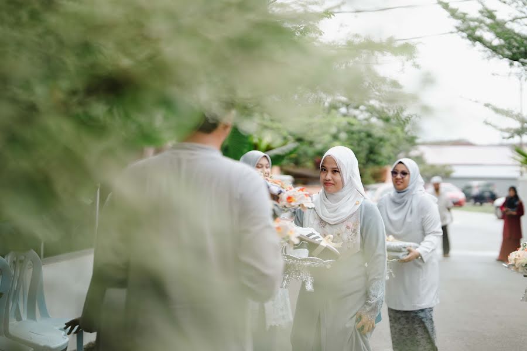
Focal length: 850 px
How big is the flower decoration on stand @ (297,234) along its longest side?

0.5 m

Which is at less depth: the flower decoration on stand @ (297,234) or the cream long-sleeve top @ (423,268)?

The flower decoration on stand

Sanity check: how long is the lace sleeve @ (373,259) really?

0.5 m

